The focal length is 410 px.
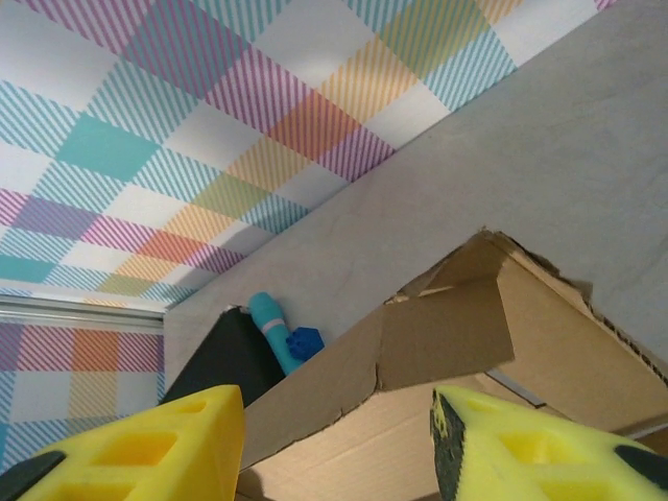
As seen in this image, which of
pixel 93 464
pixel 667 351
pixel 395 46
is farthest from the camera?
pixel 395 46

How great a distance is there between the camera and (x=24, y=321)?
2.515ft

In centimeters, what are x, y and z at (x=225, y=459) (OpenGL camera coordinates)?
(-2.1, -4.1, -8.1)

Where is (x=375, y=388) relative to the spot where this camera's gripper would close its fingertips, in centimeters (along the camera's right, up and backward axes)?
(1.6, -1.6, -5.9)

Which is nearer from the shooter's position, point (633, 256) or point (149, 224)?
point (633, 256)

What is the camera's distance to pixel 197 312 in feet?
2.71

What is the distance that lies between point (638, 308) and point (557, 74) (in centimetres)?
25.9

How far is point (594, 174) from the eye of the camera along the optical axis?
398 millimetres

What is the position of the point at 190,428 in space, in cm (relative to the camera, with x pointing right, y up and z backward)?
(-2.4, -3.1, -7.1)

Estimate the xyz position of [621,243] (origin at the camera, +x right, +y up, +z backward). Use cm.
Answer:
(26.7, 0.8, -37.1)

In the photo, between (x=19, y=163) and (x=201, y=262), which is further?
(x=201, y=262)

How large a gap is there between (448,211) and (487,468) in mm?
460

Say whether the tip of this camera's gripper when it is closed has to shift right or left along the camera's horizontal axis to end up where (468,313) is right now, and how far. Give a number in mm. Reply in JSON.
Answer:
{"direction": "right", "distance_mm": 51}

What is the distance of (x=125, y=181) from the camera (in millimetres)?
532

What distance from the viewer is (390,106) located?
1.629 ft

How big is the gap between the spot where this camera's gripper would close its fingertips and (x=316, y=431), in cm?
8.9

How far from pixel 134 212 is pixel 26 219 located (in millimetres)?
140

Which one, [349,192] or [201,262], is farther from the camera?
[201,262]

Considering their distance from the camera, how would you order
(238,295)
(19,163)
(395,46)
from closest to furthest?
(395,46) < (19,163) < (238,295)

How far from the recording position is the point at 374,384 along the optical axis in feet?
0.51

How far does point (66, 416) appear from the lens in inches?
29.59

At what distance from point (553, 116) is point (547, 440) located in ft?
1.49

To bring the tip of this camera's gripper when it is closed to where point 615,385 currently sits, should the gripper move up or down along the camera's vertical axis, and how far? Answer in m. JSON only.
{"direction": "down", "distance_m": 0.028}

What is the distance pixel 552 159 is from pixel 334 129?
0.25 meters

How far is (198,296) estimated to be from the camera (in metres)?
0.84

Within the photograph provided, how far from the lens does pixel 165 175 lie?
538 millimetres

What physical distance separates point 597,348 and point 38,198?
62.2cm
